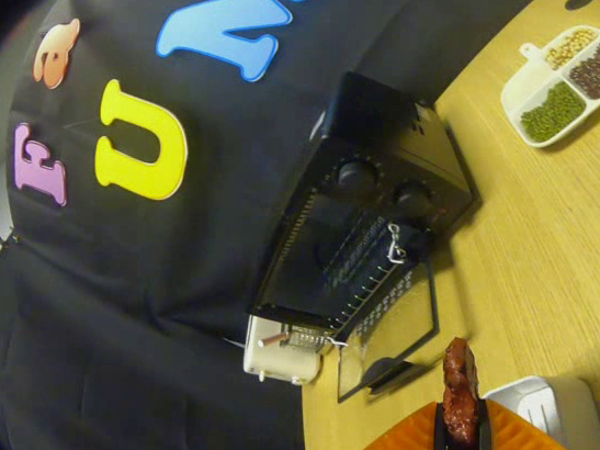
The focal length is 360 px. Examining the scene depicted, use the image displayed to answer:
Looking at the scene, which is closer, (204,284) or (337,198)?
(337,198)

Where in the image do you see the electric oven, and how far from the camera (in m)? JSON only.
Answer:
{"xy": [349, 228], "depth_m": 0.557}

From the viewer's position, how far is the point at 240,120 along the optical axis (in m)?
0.73

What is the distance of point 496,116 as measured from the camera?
372 mm

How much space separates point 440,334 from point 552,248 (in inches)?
6.53

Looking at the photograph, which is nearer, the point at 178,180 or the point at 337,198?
the point at 337,198

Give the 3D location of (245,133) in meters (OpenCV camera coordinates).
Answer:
(-0.134, -0.221, 0.754)

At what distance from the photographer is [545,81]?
0.27m

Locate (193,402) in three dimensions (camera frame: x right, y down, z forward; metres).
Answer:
(-0.523, 0.763, 1.266)

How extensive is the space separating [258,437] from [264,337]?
0.77 meters

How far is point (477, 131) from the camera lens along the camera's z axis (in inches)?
15.87

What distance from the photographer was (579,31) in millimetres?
236

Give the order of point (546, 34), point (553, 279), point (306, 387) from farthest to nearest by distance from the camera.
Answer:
point (306, 387)
point (546, 34)
point (553, 279)

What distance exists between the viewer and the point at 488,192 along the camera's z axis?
33.2cm

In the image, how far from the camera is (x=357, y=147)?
1.024ft

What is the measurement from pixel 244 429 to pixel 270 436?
0.11 metres

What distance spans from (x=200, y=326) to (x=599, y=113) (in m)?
1.28

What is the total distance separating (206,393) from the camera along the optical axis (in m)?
1.29
